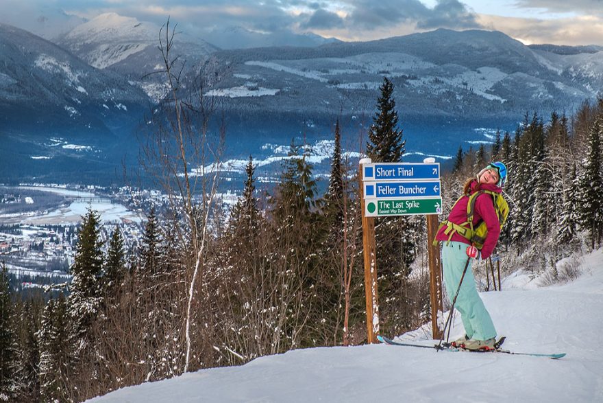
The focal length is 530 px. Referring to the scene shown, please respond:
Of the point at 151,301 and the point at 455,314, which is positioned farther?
the point at 151,301

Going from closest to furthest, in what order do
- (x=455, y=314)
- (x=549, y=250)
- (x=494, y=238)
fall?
(x=494, y=238) → (x=455, y=314) → (x=549, y=250)

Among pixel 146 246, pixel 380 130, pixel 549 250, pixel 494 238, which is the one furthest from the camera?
pixel 549 250

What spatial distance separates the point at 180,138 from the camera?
6.11 m

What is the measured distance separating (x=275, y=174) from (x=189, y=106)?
1267 centimetres

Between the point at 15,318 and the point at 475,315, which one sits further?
the point at 15,318

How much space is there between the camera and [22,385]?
124 feet

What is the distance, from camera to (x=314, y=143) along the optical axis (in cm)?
1802

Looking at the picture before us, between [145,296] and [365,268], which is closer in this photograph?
[365,268]

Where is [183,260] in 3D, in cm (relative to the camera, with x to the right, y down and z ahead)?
(-222, 111, 1000)

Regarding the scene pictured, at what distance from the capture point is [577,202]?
45625mm

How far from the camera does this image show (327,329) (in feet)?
65.0

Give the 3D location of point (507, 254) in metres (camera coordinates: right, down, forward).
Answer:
(22.41, 5.74, 58.00)

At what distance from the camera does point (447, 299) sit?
46.3ft

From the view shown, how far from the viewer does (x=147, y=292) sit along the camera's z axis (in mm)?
17469

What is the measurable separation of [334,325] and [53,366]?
2138 cm

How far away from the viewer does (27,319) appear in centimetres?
5909

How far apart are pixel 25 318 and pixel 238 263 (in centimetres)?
5334

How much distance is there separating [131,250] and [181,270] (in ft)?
30.7

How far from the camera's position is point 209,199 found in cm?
625

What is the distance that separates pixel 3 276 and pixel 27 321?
2101 centimetres

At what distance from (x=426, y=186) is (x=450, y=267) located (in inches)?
80.0

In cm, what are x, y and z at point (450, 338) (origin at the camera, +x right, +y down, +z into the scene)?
(196, 180, 702)
